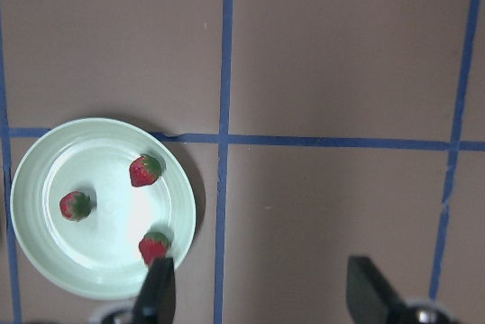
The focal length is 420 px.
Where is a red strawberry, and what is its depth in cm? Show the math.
Pixel: (144, 168)
Endpoints: (130, 173), (161, 166)
Span in pixels = sqrt((161 - 130)^2 + (173 - 166)^2) = 32 px
Actual span: about 3.2 cm
Distance from the camera = focal length * actual span / span in pixels = 420 * 3.2 / 32 = 42.0 cm
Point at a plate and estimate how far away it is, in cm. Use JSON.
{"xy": [90, 257], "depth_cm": 47.3}
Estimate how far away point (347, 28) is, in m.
0.42
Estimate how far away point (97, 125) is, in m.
0.43
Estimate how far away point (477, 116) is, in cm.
42.8
